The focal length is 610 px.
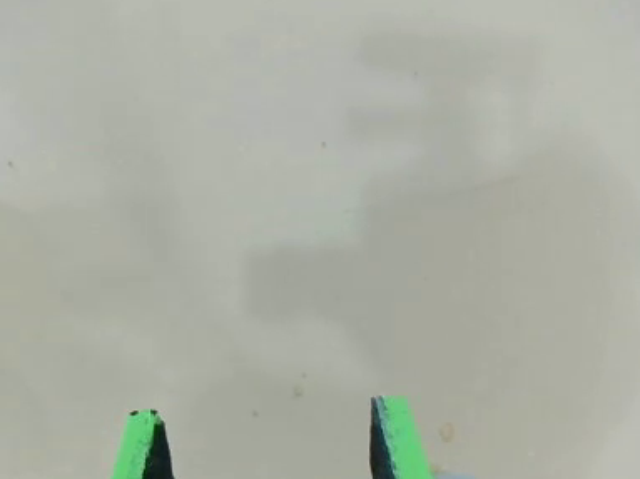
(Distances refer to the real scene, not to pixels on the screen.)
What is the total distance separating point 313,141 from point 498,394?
0.15 meters

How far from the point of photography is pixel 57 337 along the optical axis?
1.005 feet

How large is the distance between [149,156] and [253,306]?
8.9 cm

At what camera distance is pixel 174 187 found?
28.5 cm

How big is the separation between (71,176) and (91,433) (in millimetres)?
145

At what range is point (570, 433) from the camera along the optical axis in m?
0.28

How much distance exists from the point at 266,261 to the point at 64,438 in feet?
0.54

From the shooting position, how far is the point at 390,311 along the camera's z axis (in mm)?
284

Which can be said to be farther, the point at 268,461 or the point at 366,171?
the point at 268,461

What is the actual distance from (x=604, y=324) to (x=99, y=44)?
0.28 metres

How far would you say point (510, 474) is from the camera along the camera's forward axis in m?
0.29

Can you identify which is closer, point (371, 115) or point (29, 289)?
point (371, 115)

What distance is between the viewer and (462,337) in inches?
11.11

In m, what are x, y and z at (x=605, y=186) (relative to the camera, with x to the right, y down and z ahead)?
(0.134, -0.027, 0.263)

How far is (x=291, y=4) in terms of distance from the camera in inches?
10.46

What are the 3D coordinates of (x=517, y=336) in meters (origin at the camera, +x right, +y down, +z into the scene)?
(0.095, 0.045, 0.279)

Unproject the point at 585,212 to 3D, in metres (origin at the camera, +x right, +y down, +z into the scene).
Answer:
(0.124, -0.014, 0.266)

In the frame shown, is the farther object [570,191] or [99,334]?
[99,334]

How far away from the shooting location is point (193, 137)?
0.921ft

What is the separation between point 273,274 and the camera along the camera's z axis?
287 millimetres

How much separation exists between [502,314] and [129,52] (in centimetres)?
21.8
